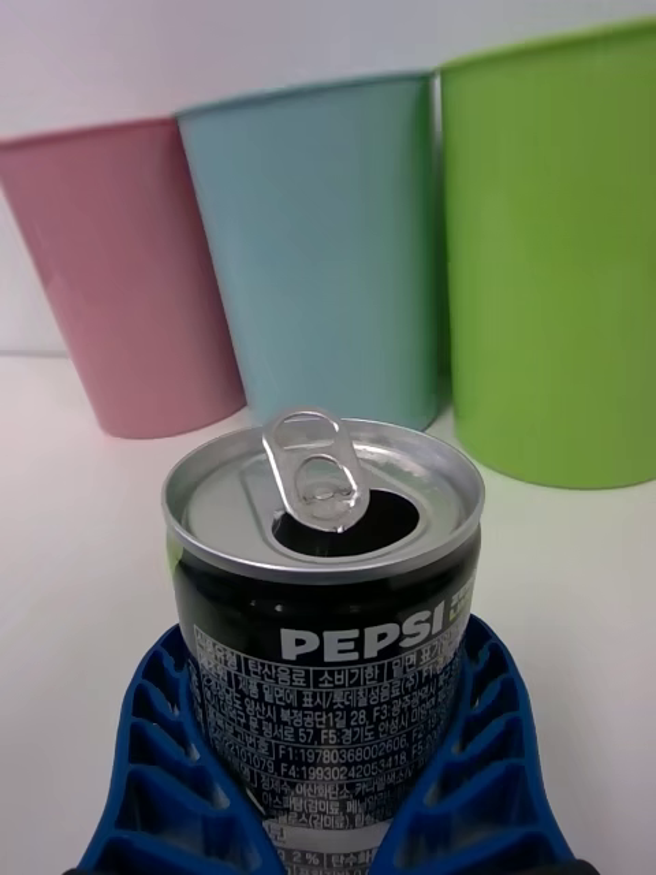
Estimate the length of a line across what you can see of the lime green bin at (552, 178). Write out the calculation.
Actual size ~ 22.0 cm
Edges: (548, 40), (548, 483)
Size in pixels = 483 - 40 = 443 px
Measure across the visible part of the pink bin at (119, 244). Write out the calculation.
Actual size ~ 22.2 cm
Edges: (83, 129), (159, 435)
Size in pixels = sqrt((159 - 83)**2 + (435 - 129)**2) = 315 px
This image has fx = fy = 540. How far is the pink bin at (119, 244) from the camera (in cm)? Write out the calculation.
Depth = focal length * actual size / size in pixels = 540 * 22.2 / 315 = 38.1 cm
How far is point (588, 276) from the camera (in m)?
0.255
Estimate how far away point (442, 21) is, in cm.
35.6
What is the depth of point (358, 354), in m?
0.344
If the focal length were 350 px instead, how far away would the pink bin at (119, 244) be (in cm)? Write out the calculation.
Depth = focal length * actual size / size in pixels = 350 * 22.2 / 315 = 24.7 cm
